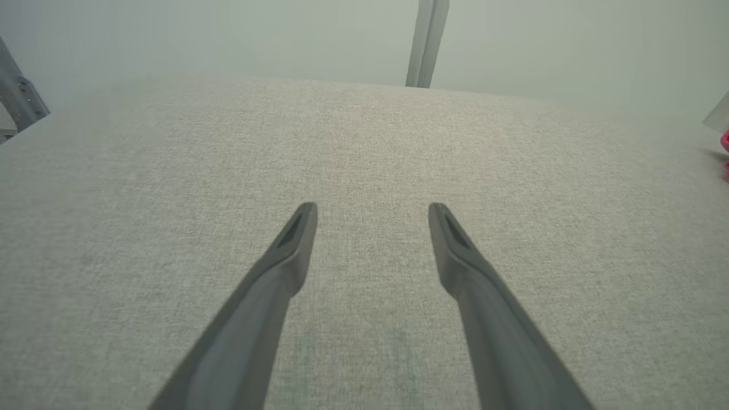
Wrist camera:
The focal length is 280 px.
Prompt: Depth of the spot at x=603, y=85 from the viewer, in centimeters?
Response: 76.0

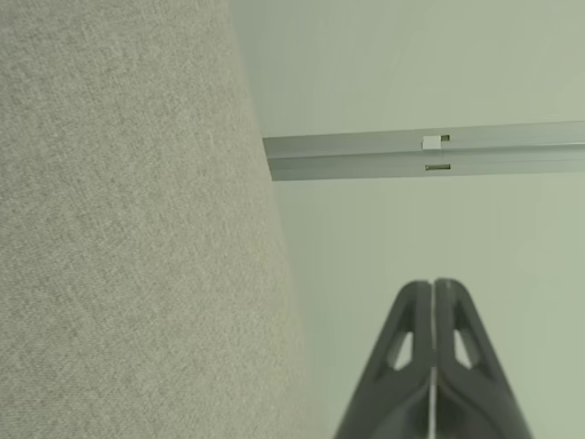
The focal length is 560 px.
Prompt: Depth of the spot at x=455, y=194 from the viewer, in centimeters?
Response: 75.9

